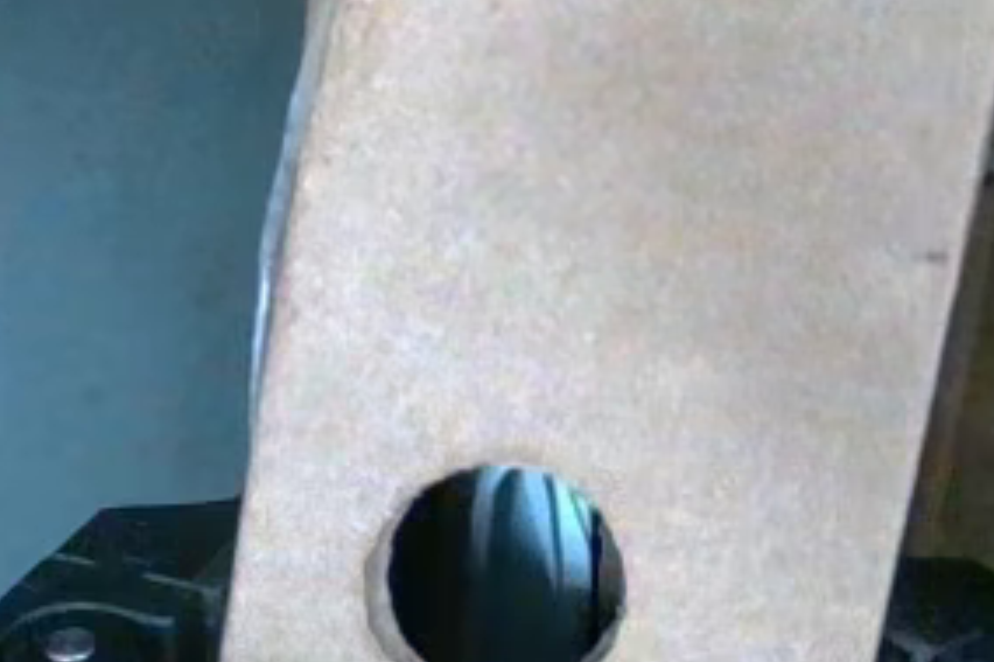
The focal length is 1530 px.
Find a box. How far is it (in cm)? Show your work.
Pixel: (638, 204)
Endpoints: (276, 277), (932, 407)
Span in the image = sqrt((932 - 276)**2 + (407 - 277)**2) = 669 px
Actual span ~ 5.0 cm
Depth = focal length * actual span / span in the image = 1530 * 5.0 / 669 = 11.4 cm
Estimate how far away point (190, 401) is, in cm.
30.6
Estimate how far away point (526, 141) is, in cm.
11.2
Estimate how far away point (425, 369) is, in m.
0.115
